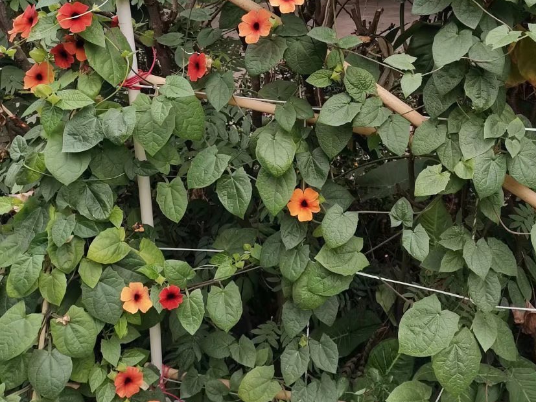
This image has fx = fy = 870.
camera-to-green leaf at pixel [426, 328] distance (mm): 1080
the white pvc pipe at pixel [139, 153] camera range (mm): 1145
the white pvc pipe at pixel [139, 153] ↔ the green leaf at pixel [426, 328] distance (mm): 435
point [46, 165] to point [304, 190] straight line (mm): 318
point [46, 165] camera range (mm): 1060
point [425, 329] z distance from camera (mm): 1080
